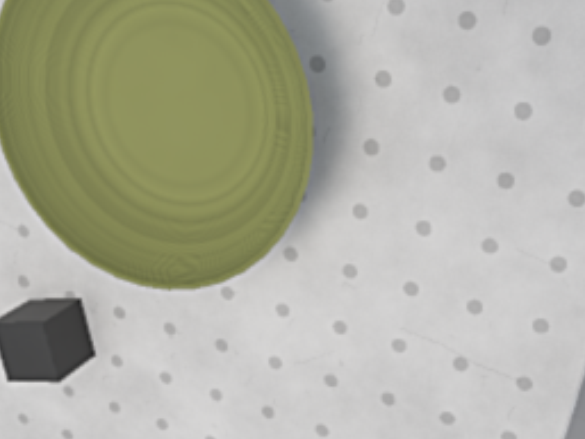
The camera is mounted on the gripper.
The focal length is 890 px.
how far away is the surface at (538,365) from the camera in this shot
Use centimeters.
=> ~44.1 centimeters.
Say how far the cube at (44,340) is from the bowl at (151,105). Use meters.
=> ~0.148 meters.
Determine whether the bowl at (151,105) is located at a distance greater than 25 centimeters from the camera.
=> Yep.
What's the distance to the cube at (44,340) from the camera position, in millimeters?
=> ~510 millimeters.
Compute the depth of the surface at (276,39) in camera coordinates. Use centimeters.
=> ~41.8 centimeters.
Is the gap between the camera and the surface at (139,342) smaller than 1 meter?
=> Yep.
